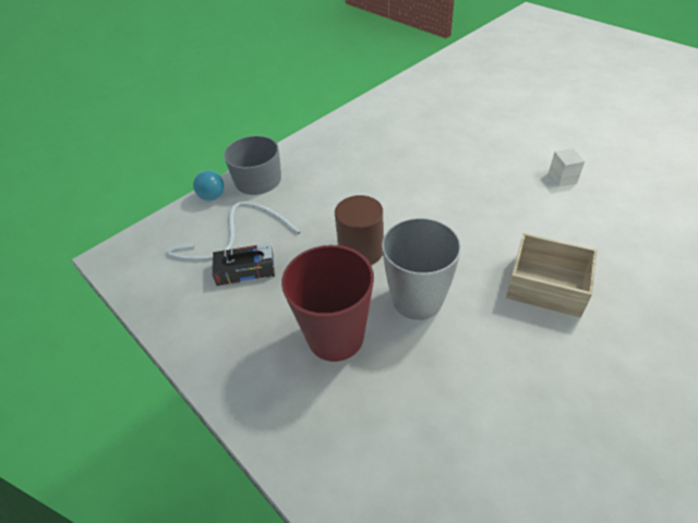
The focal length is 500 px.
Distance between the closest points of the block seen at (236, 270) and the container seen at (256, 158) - 12.0cm
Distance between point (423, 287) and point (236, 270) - 23.0cm
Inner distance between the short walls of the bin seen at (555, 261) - 7.5cm
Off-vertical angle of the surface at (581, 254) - 1°
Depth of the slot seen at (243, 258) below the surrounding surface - 1.0cm
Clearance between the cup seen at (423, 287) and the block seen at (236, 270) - 14.0cm
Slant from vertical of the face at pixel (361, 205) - 90°
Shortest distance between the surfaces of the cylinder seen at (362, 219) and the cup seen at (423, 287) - 3.6cm
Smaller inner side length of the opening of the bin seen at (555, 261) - 6.3cm
